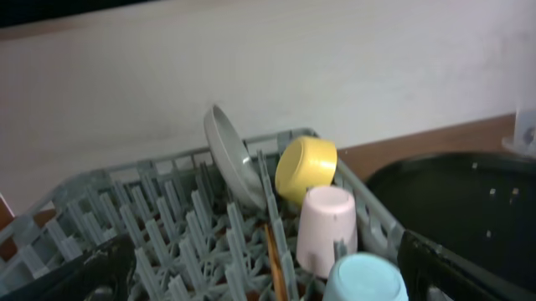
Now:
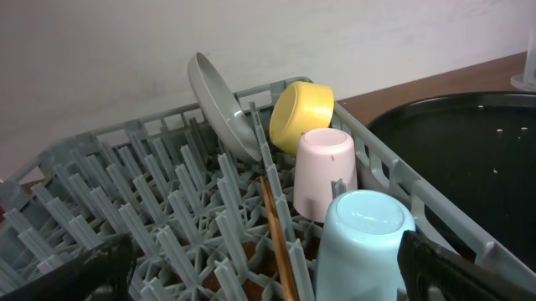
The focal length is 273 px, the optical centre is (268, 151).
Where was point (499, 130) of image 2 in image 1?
[492, 191]
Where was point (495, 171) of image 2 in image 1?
[488, 235]
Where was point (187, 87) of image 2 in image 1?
[198, 131]
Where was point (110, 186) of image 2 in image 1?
[118, 223]
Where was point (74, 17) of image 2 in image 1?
[103, 64]
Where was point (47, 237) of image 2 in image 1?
hidden
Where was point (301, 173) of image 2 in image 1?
[305, 229]
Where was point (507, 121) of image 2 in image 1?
[500, 182]
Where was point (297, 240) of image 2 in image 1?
[301, 298]
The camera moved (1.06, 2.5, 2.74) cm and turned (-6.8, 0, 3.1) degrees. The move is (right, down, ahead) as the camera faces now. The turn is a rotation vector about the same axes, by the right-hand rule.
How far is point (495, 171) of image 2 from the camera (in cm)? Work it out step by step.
In image 1: (488, 235)
Lens distortion: small
With the camera's turn undone = (488, 235) rotated by (6.8, 0, -3.1) degrees = (486, 189)
Disparity in y = 189 − 171 = 18 px
Pixels from centre = 189 − 151 = 38 px
Depth = (focal length × move down − pixels from centre × move ahead) / disparity = (273 × 2.5 − 38 × 2.74) / 18 = (682.5 − 104.12) / 18 = 578.38 / 18 = 32.1 cm
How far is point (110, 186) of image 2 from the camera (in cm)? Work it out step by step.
In image 1: (118, 223)
Lens distortion: small
With the camera's turn undone = (118, 223) rotated by (6.8, 0, -3.1) degrees = (125, 197)
Disparity in x = 125 − 110 = 15 px
Pixels from centre = 125 − 268 = -143 px
Depth = (focal length × move right − pixels from centre × move ahead) / disparity = (273 × 1.06 − (-143) × 2.74) / 15 = (289.38 − (-391.82)) / 15 = 681.2 / 15 = 45.4 cm
